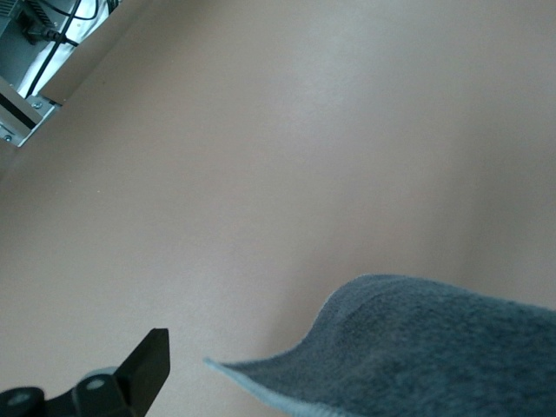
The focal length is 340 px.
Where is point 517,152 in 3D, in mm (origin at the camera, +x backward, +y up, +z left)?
(-494, 89, -350)

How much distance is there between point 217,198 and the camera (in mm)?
439

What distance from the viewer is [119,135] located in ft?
1.497

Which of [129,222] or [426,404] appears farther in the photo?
[129,222]

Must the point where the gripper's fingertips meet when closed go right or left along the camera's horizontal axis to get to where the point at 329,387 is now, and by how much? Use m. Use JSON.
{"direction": "right", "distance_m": 0.034}

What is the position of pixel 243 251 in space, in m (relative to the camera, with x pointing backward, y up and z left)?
(-0.419, -0.049, 0.046)

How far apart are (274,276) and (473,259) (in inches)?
10.25

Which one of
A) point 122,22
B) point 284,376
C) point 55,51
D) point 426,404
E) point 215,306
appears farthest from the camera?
point 122,22

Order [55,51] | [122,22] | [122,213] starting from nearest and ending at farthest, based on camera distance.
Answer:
1. [122,213]
2. [55,51]
3. [122,22]

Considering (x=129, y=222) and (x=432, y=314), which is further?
(x=129, y=222)

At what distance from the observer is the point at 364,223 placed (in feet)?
1.451

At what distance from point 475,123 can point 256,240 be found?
0.375 metres

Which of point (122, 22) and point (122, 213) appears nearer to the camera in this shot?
point (122, 213)

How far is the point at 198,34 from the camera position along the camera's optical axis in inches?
20.45

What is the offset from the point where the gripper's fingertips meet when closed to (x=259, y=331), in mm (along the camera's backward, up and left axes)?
(-227, -76, 15)

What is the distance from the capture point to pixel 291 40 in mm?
529

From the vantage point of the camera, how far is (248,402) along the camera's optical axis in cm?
36.8

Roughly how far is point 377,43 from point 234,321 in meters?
0.477

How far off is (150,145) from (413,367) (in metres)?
0.418

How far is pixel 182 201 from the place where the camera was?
0.434 meters

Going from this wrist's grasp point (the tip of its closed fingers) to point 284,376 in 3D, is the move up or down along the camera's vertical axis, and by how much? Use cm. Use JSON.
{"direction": "down", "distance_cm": 3.3}

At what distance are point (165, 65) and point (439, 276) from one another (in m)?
0.484

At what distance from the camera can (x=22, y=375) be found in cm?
36.1

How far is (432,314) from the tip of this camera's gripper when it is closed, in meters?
0.089

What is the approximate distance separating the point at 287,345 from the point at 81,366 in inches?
9.00

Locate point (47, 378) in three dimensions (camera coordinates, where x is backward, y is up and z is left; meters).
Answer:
(-0.362, -0.180, 0.253)

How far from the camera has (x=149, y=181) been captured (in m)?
0.439
